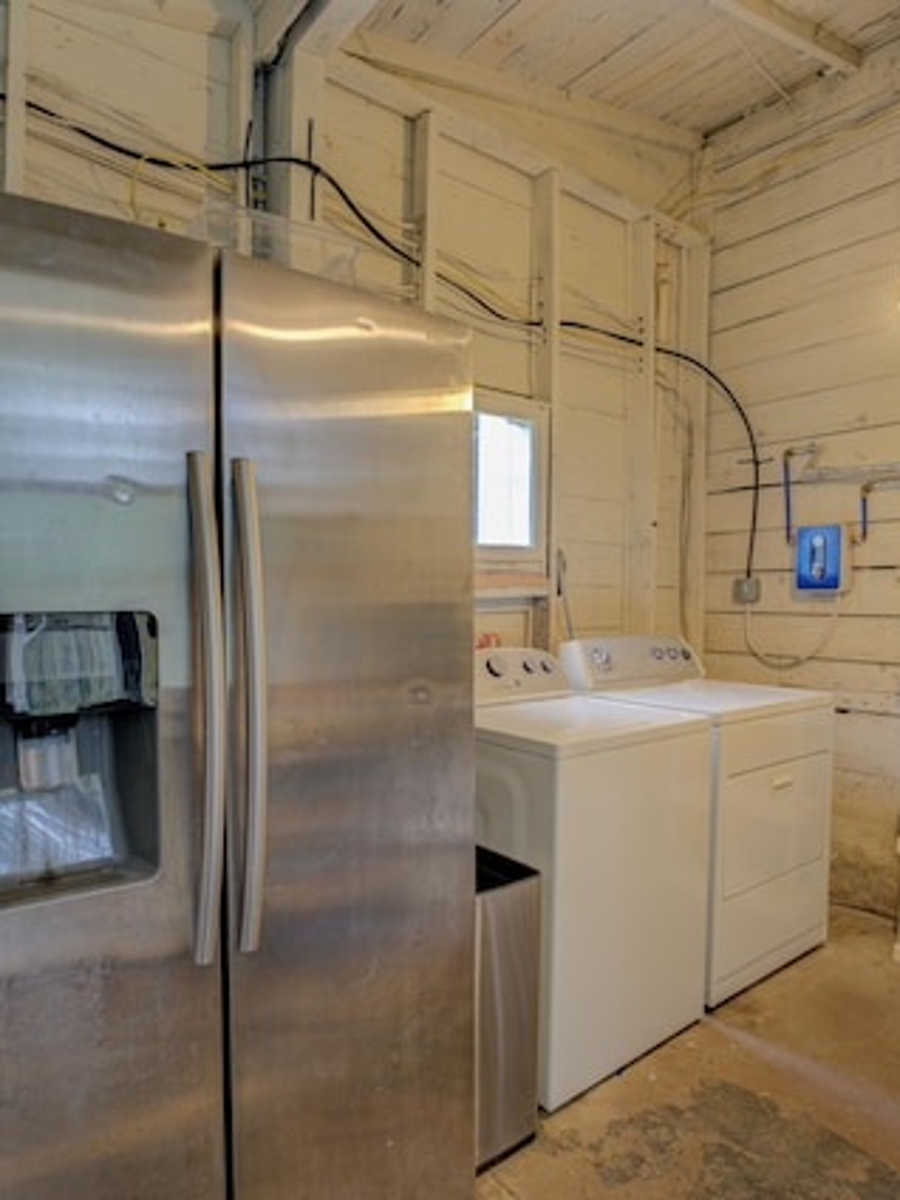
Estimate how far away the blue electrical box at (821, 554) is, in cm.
292.6
